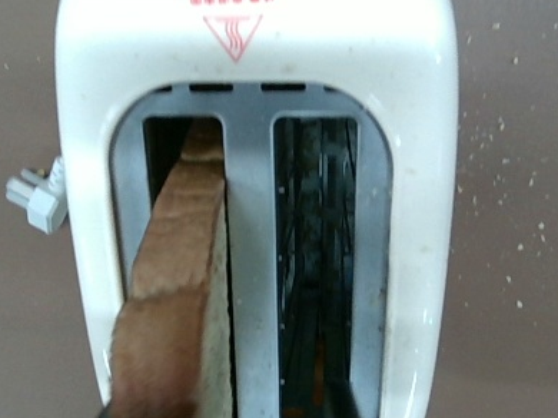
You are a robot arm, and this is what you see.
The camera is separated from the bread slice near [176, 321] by thirteen centimetres.
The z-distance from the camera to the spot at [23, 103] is thirty-four centimetres.
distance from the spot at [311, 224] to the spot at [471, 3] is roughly eighteen centimetres
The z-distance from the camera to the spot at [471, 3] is thirty centimetres.
